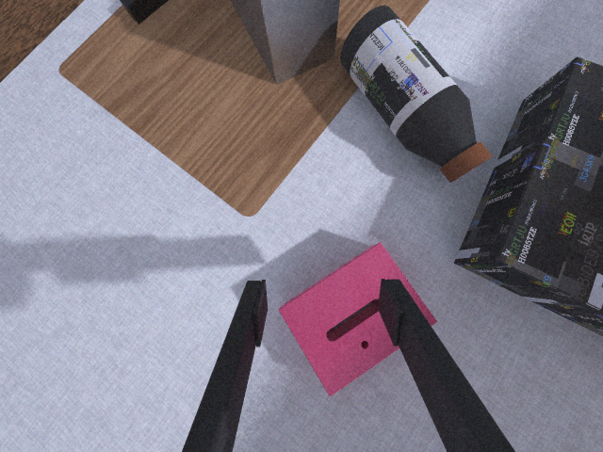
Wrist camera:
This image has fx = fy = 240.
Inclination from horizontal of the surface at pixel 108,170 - 0 degrees
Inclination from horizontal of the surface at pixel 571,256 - 0 degrees
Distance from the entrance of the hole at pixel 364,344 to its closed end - 0.9 centimeters
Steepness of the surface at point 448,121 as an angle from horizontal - 30 degrees
